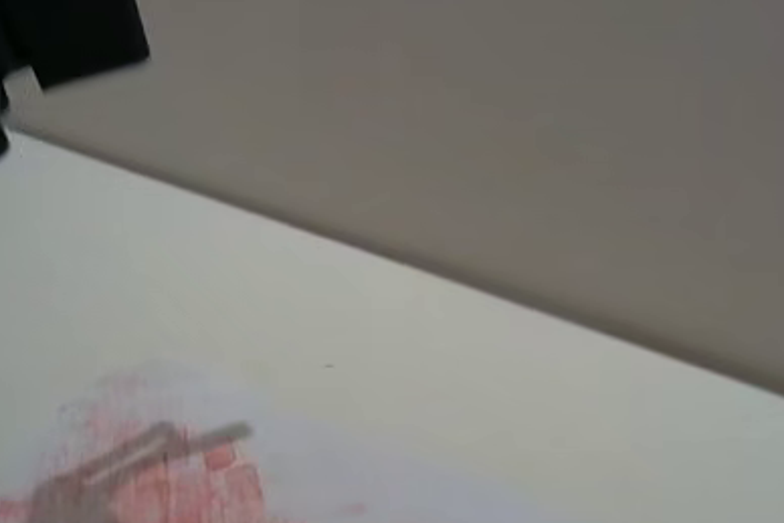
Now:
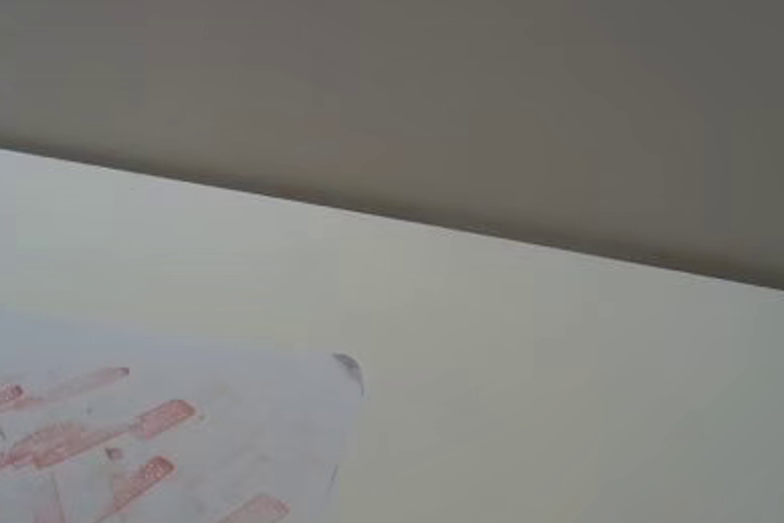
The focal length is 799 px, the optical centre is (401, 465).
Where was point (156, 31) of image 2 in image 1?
[618, 190]
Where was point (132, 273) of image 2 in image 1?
[540, 438]
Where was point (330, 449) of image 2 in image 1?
out of view
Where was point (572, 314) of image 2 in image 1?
out of view
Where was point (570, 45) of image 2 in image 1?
out of view
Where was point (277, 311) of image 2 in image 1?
[705, 519]
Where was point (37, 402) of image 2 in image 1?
out of view
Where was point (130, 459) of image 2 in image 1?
out of view
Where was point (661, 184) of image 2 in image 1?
out of view
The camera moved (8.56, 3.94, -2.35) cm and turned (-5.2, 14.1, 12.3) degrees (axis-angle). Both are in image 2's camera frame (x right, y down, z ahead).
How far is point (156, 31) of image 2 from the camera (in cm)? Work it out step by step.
Match in image 1: (618, 190)
Lens distortion: small
With the camera's turn undone = (618, 190) rotated by (5.2, -14.1, -12.3) degrees = (351, 95)
Parallax in x = 351 - 156 = 195 px
Pixels from centre = 351 - 401 = -50 px
Depth = (focal length * move right - pixels from centre * move ahead) / parallax = (799 * 8.56 - (-50) * (-2.35)) / 195 = (6839.44 - 117.5) / 195 = 6721.94 / 195 = 34.5 cm
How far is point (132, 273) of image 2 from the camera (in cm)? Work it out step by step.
Match in image 1: (540, 438)
Lens distortion: small
With the camera's turn undone = (540, 438) rotated by (5.2, -14.1, -12.3) degrees = (327, 358)
Parallax in x = 327 - 132 = 195 px
Pixels from centre = 327 - 401 = -74 px
Depth = (focal length * move right - pixels from centre * move ahead) / parallax = (799 * 8.56 - (-74) * (-2.35)) / 195 = (6839.44 - 173.9) / 195 = 6665.54 / 195 = 34.2 cm
